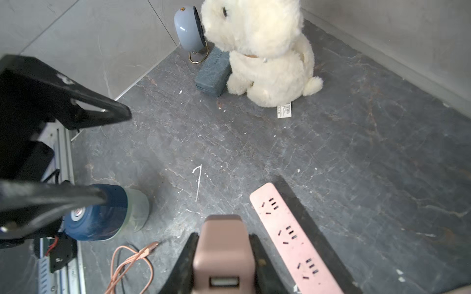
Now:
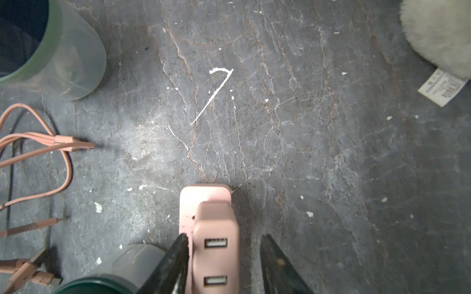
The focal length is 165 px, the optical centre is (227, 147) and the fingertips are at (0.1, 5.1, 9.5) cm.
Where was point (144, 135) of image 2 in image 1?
[178, 222]
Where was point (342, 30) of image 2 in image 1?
[234, 118]
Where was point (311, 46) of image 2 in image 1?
[226, 133]
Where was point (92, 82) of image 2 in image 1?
[146, 214]
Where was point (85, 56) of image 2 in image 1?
[139, 204]
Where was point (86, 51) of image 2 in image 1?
[139, 201]
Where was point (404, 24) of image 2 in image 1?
[255, 101]
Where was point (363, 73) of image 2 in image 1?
[252, 127]
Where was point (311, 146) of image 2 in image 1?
[251, 171]
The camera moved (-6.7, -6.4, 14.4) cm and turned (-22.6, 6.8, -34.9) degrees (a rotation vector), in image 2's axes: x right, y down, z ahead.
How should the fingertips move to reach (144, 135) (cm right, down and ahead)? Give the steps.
Match in image 1: (178, 222)
Lens distortion: small, but non-square pixels can throw off triangulation
Depth ≈ 17.2 cm
Right of the camera = (x - centre x) · depth / focal length = (144 - 227) · 17.2 / 165 = -8.7 cm
Down from the camera = (y - centre y) · depth / focal length = (135 - 147) · 17.2 / 165 = -1.3 cm
Offset = (right, down, depth) - fingertips = (-8.7, -1.3, 17.2) - (0.1, 5.1, 9.5) = (-8.8, -6.4, 7.7) cm
Would closing now pinch that exact spot? no
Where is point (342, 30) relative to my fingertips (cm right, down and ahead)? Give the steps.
Match in image 1: (234, 118)
Lens distortion: small
Without the rotation = (234, 118) rotated by (22.6, -6.8, 34.9) degrees = (254, 52)
Disparity in x = 254 - 342 = -88 px
Pixels from centre = 254 - 227 = 27 px
Depth = (focal length · move right - pixels from centre · move ahead) / disparity = (165 · (-6.7) - 27 · 14.4) / (-88) = (-1105.5 - 388.8) / (-88) = -1494.3 / (-88) = 17.0 cm
Right of the camera ≈ 12.0 cm
Down from the camera ≈ -11.3 cm
Offset = (right, down, depth) - fingertips = (12.0, -11.3, 17.0) - (0.1, 5.1, 9.5) = (11.9, -16.4, 7.5) cm
Would closing now pinch that exact spot? no
